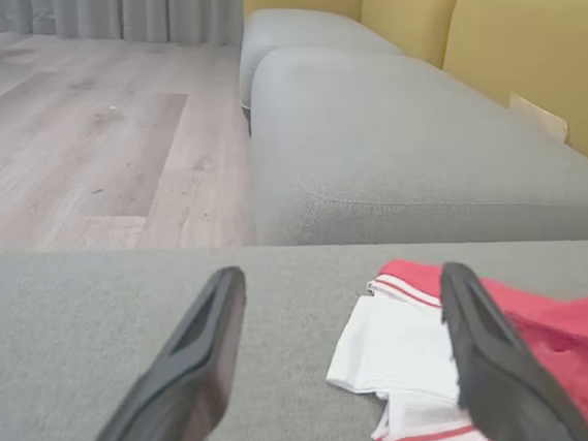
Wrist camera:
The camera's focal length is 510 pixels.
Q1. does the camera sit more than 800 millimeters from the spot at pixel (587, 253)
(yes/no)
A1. No.

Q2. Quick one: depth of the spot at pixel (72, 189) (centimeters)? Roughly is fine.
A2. Around 139 centimeters.

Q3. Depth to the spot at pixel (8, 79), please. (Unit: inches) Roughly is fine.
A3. Around 95 inches.

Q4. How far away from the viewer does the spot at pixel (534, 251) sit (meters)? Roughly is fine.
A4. Around 0.47 meters.

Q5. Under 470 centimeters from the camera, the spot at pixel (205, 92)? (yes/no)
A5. Yes.

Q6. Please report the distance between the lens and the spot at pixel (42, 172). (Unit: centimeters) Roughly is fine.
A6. Around 148 centimeters.

